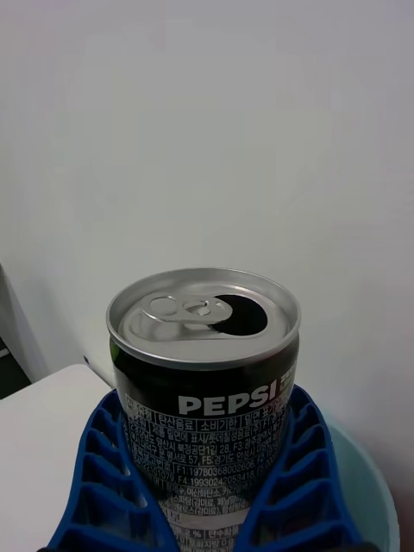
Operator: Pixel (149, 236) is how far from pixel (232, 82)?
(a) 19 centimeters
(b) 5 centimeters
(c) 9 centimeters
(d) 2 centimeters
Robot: (a)
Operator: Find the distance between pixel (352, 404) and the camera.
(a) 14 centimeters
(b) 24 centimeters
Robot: (b)
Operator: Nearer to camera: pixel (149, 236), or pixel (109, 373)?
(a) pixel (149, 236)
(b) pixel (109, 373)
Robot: (a)
